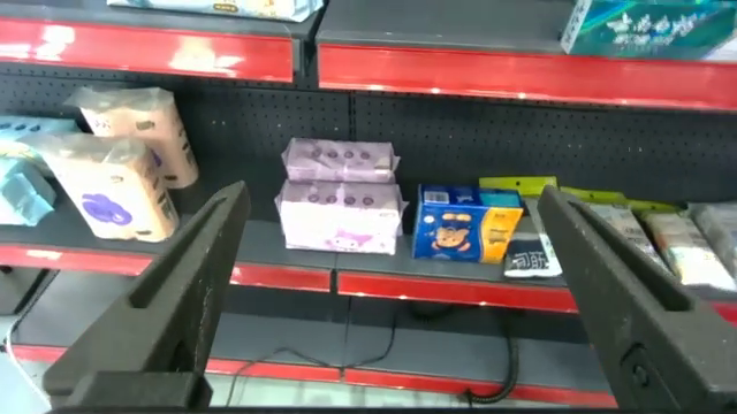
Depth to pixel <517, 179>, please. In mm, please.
776 millimetres
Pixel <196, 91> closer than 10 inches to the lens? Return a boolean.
false
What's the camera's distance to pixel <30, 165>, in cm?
67.9 centimetres
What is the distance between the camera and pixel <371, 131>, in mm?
784 millimetres
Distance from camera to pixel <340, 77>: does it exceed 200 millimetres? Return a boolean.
true
